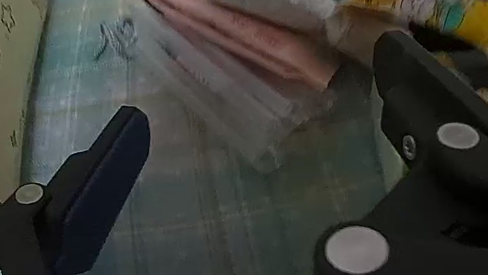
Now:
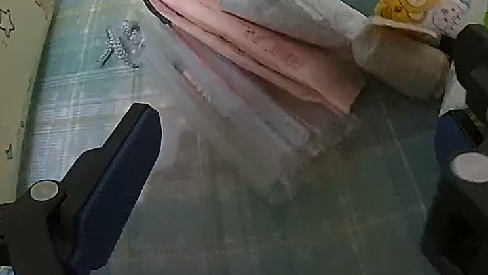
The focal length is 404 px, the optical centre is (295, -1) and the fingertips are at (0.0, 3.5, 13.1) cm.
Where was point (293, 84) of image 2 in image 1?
[275, 63]
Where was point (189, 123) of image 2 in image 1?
[182, 105]
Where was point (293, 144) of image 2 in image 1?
[279, 115]
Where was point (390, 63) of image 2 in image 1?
[360, 42]
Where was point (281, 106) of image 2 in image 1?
[266, 82]
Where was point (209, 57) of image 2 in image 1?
[199, 42]
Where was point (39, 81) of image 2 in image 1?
[37, 75]
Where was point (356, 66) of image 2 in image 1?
[330, 45]
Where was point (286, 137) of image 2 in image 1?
[272, 109]
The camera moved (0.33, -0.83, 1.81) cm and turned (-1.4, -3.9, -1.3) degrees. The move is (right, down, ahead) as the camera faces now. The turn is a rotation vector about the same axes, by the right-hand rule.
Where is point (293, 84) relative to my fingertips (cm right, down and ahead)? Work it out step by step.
Same point in image 1: (275, 63)
Lens distortion: small
With the camera's turn undone = (275, 63) rotated by (1.4, 3.9, 1.3) degrees = (301, 53)
Parallax in y = 53 - 84 = -31 px
Pixels from centre = 53 - (-1) = 54 px
Depth = (focal length * move down - pixels from centre * move ahead) / parallax = (404 * (-0.83) - 54 * 1.81) / (-31) = (-335.32 - 97.74) / (-31) = -433.06 / (-31) = 14.0 cm
Right of the camera = (x - centre x) * depth / focal length = (293 - 295) * 14.0 / 404 = -0.1 cm
Down from the camera = (y - centre y) * depth / focal length = (84 - (-1)) * 14.0 / 404 = 2.9 cm
From the fingertips = (right, down, depth) - fingertips = (-0.1, 2.9, 14.0) - (0.0, 3.5, 13.1) = (-0.1, -0.6, 0.9) cm
Would the fingertips close on that exact spot? maybe
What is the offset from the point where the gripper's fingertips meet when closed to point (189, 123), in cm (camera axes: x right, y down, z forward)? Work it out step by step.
Same point in image 1: (182, 105)
Lens distortion: small
With the camera's turn undone = (182, 105) rotated by (1.4, 3.9, 1.3) degrees = (210, 91)
Parallax in y = 91 - 123 = -32 px
Pixels from centre = 91 - (-1) = 92 px
Depth = (focal length * move down - pixels from centre * move ahead) / parallax = (404 * (-0.83) - 92 * 1.81) / (-32) = (-335.32 - 166.52) / (-32) = -501.84 / (-32) = 15.7 cm
Right of the camera ≈ -4.4 cm
Down from the camera ≈ 5.1 cm
From the fingertips = (right, down, depth) - fingertips = (-4.4, 5.1, 15.7) - (0.0, 3.5, 13.1) = (-4.4, 1.6, 2.6) cm
Would the fingertips close on that exact spot? no
